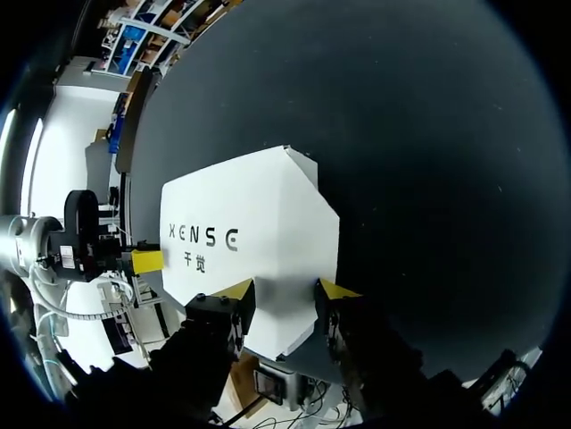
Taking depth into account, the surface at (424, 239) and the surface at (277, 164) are 10.4 cm apart.
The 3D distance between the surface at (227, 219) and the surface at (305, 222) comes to 5.7 cm.
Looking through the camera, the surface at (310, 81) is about 13.6 cm away.
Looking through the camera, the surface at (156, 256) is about 20.3 cm away.
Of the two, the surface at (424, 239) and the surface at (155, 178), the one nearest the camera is the surface at (424, 239).
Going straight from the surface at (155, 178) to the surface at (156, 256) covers 22.2 cm.
